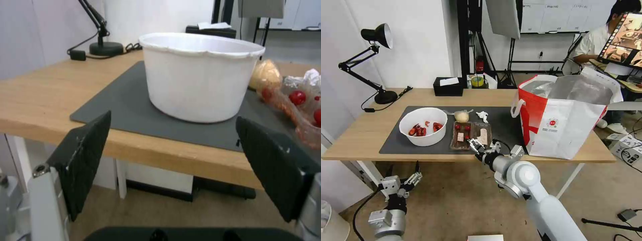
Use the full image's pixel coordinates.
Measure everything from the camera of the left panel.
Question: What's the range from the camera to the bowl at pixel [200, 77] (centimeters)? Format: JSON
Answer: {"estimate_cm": 24}

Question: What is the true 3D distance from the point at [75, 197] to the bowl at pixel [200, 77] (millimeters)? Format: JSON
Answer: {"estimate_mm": 208}

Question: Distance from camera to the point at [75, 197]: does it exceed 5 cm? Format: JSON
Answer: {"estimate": true}

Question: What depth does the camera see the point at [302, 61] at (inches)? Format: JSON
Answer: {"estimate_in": 102}

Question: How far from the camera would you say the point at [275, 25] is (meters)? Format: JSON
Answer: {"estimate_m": 2.34}

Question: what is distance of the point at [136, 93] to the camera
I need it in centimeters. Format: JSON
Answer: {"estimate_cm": 38}

